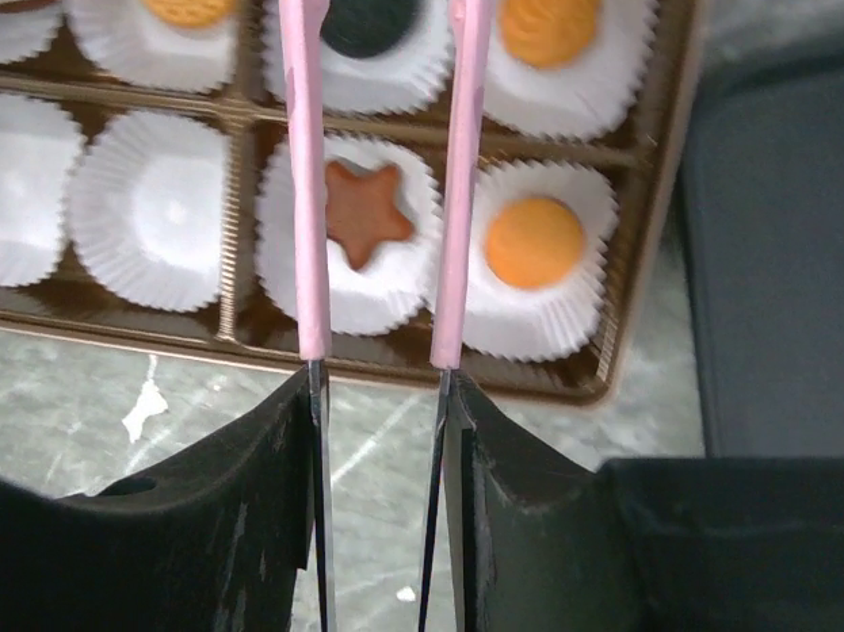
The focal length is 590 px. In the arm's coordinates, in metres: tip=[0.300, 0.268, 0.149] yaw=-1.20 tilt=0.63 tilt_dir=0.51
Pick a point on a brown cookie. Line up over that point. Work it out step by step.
Brown cookie: at (367, 222)
Going straight down, the gripper lands at: (425, 281)
Gap right in the image ≈ -0.026 m
Gap up in the image ≈ 0.027 m
Image right, in the arm's axes = (cos(yaw), sin(yaw)) = (cos(-1.20), sin(-1.20)) = (0.362, -0.932)
Image up, in the arm's axes = (-sin(yaw), cos(yaw)) = (0.932, 0.362)
Move = gap right × image right + gap up × image up = -0.026 × (0.362, -0.932) + 0.027 × (0.932, 0.362) = (0.016, 0.034) m
Goal = tip + move = (0.300, 0.268) + (0.016, 0.034) = (0.316, 0.302) m
Length of the move = √(0.016² + 0.034²) = 0.038 m
Already lined up (within 0.02 m)? 0.038 ≥ 0.02, so no
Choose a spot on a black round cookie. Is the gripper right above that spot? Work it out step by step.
Black round cookie: at (371, 12)
Going straight down, the gripper lands at: (425, 281)
Gap right in the image ≈ -0.022 m
Gap up in the image ≈ 0.113 m
Image right, in the arm's axes = (cos(yaw), sin(yaw)) = (cos(-1.20), sin(-1.20)) = (0.362, -0.932)
Image up, in the arm's axes = (-sin(yaw), cos(yaw)) = (0.932, 0.362)
Move = gap right × image right + gap up × image up = -0.022 × (0.362, -0.932) + 0.113 × (0.932, 0.362) = (0.097, 0.061) m
Goal = tip + move = (0.300, 0.268) + (0.097, 0.061) = (0.397, 0.329) m
Length of the move = √(0.097² + 0.061²) = 0.115 m
Lined up (within 0.02 m)? 0.115 ≥ 0.02, so no
